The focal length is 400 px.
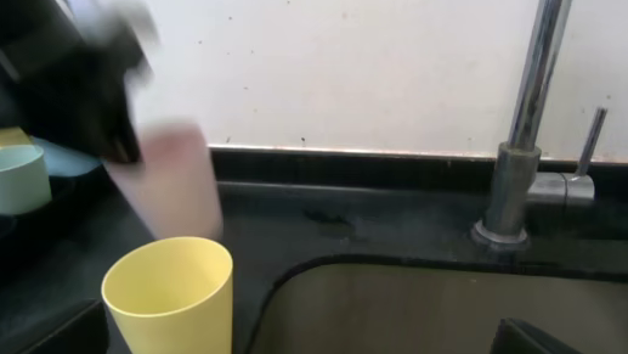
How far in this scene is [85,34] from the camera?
23.6cm

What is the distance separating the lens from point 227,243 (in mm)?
395

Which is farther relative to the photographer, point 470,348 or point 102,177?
point 102,177

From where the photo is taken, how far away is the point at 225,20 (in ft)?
1.509

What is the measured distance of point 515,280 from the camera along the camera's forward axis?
0.356 metres

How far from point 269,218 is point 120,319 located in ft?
0.770

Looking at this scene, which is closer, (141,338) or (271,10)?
(141,338)

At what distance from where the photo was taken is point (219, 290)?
0.221 meters

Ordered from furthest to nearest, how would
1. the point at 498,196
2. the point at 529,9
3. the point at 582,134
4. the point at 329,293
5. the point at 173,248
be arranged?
the point at 582,134 > the point at 529,9 > the point at 498,196 > the point at 329,293 > the point at 173,248

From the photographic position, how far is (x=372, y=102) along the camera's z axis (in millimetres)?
479

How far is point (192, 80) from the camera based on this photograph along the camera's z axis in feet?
1.620

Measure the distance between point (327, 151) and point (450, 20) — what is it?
19.9cm

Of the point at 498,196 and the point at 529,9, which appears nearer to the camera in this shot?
the point at 498,196

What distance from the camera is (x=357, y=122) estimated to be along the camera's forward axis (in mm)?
490

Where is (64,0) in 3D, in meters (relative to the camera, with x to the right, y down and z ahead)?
(-0.155, -0.110, 0.244)

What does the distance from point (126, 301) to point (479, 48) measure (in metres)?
0.421

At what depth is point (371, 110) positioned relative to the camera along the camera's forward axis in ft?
1.583

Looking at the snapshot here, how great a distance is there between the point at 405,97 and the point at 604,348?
0.308 metres

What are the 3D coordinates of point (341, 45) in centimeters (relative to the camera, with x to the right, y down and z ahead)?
(3.1, -14.9, 45.8)

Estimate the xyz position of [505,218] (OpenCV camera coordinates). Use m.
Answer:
(0.183, 0.040, 0.385)

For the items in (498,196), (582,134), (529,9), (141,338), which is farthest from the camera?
(582,134)

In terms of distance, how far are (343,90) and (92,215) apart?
328mm

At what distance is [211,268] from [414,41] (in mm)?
332
